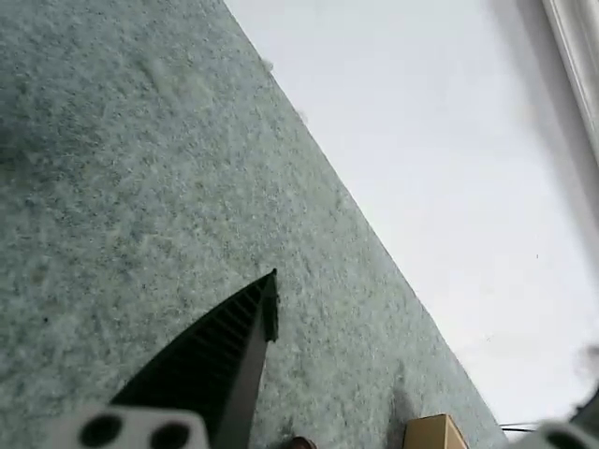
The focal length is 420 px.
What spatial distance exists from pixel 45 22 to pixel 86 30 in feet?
0.084

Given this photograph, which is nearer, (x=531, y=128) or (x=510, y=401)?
(x=531, y=128)

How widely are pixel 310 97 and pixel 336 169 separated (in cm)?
8.6

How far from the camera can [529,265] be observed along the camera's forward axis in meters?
0.502

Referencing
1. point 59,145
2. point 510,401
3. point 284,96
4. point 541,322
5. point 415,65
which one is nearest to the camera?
point 59,145

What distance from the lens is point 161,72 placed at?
11.14 inches

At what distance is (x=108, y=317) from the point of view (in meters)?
0.188

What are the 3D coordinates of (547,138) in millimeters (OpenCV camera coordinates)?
(244, -85, 414)

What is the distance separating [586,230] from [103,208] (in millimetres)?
484

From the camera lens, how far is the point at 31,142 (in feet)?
0.617

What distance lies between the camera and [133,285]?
0.205m

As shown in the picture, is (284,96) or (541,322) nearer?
(284,96)

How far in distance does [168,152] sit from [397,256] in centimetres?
34.9

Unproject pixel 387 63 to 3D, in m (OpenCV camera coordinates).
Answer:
(0.086, -0.155, 0.402)

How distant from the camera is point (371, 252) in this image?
47.7 centimetres

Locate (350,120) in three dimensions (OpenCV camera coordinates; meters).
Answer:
(0.055, -0.110, 0.441)

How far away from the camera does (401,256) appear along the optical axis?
20.83 inches

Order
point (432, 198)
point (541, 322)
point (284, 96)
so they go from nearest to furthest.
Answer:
point (284, 96), point (432, 198), point (541, 322)

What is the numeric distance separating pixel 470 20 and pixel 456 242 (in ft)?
0.797

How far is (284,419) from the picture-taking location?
25.9 centimetres

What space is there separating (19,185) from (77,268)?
42 mm

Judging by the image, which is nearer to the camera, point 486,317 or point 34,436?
point 34,436

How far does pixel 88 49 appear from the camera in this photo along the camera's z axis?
237mm
